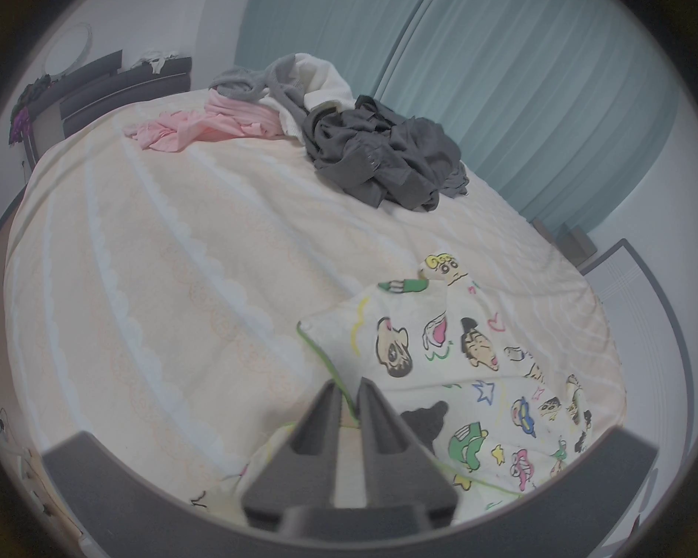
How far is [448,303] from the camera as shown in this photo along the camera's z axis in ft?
0.557

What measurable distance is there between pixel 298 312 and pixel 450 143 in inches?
17.65

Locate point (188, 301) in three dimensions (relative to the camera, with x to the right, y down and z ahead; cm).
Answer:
(-11.4, 1.6, 11.1)

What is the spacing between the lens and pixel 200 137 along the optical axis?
0.196 metres

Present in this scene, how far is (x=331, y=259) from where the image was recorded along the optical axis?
0.567 feet

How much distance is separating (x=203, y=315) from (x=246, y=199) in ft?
0.415

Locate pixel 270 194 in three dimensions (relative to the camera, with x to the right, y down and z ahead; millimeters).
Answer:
(-87, -94, 193)

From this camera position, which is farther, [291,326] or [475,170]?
[475,170]

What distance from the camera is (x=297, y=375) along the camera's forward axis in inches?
4.45

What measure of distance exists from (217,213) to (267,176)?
8.7 centimetres

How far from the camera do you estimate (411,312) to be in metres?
0.145

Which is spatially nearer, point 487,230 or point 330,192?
point 330,192

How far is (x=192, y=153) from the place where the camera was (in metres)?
0.187

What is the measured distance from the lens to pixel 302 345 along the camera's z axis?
12.4 centimetres

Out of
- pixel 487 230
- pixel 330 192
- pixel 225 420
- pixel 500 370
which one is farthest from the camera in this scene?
pixel 487 230

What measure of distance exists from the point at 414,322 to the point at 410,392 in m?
0.052

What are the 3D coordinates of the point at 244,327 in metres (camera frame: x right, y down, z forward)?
(-0.071, 0.033, 0.118)

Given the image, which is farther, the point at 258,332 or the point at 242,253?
the point at 242,253

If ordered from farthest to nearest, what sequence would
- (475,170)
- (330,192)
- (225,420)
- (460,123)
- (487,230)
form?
(475,170) > (460,123) > (487,230) > (330,192) > (225,420)

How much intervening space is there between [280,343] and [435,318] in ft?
0.404

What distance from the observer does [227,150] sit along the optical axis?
21.3 cm

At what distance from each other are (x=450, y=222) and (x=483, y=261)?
90 millimetres

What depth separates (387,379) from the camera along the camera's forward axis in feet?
0.361
